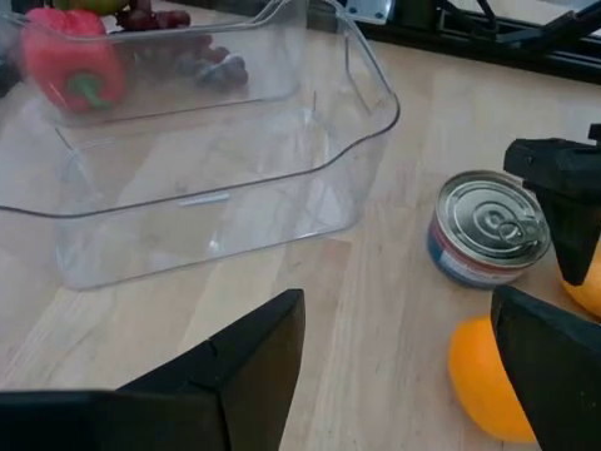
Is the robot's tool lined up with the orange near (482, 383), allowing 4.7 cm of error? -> no
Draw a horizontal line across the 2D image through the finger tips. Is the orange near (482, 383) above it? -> no
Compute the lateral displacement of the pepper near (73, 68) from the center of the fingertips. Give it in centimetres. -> left: 23.2 cm
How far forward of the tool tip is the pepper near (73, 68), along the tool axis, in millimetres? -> 236 mm
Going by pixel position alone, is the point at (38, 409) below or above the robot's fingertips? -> below
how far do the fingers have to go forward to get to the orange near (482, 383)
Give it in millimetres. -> 77 mm
